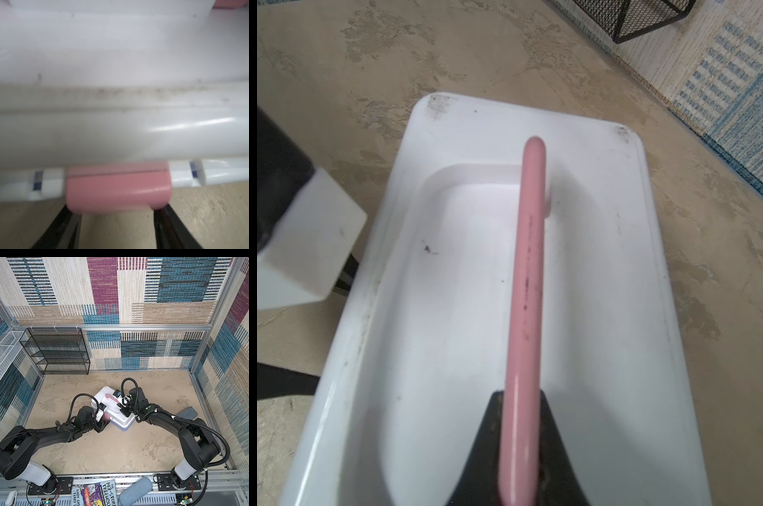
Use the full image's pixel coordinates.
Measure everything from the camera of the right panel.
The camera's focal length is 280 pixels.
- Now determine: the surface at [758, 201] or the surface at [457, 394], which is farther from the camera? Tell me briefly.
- The surface at [758, 201], I'd say.
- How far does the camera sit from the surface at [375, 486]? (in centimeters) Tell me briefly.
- 9.6 cm.
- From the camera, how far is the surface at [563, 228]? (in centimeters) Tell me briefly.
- Approximately 13.4 cm.
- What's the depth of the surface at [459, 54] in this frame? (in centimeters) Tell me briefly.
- It's 39.7 cm away.
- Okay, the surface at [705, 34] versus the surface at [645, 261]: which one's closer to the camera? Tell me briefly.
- The surface at [645, 261], it seems.
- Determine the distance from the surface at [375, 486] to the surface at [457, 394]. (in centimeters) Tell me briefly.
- It's about 3.6 cm.
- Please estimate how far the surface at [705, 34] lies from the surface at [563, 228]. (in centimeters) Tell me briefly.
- About 40.6 cm, straight-line.
